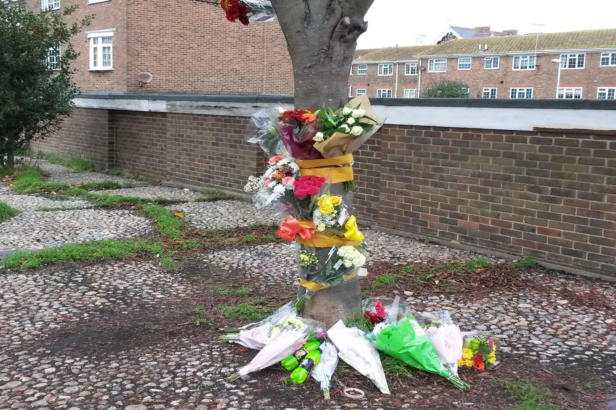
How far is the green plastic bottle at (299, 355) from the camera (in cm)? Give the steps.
Edge pixels: (280, 363), (319, 351)
Real size ≈ 26.4 cm
Size in the image = √((319 - 280)² + (363 - 351)²) = 41 px
Focal length ≈ 620 px
Depth = focal length × real size / size in the image = 620 × 26.4 / 41 = 399.2 cm
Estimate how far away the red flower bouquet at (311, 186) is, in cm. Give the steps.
Edge pixels: (293, 183), (324, 183)
Real size ≈ 20.4 cm
Size in the image = 324 - 293 = 31 px
Depth = focal length × real size / size in the image = 620 × 20.4 / 31 = 408.0 cm
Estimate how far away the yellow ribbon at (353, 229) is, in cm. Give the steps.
Edge pixels: (350, 216), (361, 241)
Real size ≈ 18.6 cm
Size in the image = √((361 - 350)² + (241 - 216)²) = 27 px
Depth = focal length × real size / size in the image = 620 × 18.6 / 27 = 427.1 cm
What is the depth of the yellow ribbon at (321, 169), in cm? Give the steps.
Edge pixels: (299, 170), (353, 163)
Real size ≈ 36.9 cm
Size in the image = √((353 - 299)² + (170 - 163)²) = 54 px
Depth = focal length × real size / size in the image = 620 × 36.9 / 54 = 423.7 cm
